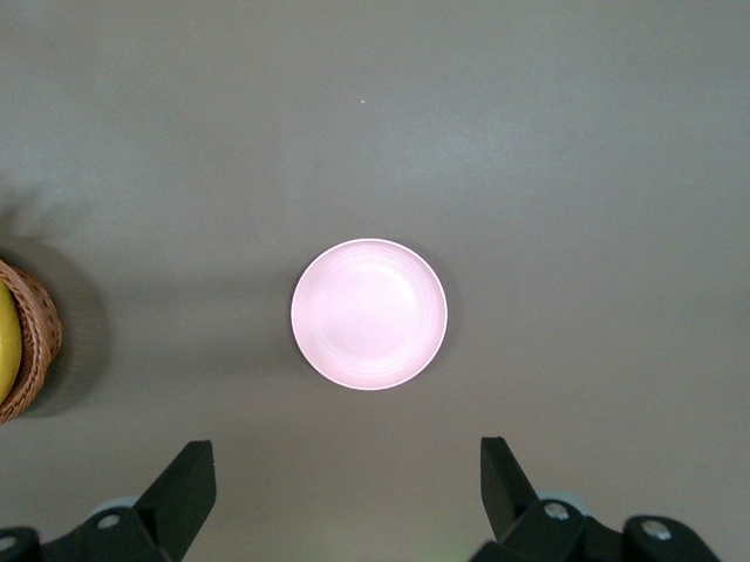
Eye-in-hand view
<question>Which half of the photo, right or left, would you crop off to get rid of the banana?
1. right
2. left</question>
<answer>2. left</answer>
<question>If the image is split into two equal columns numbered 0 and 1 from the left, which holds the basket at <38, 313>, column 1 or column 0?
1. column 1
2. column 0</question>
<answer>2. column 0</answer>
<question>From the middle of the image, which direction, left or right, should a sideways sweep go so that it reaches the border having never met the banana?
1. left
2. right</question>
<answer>2. right</answer>
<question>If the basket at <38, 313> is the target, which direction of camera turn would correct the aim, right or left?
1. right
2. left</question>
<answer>2. left</answer>
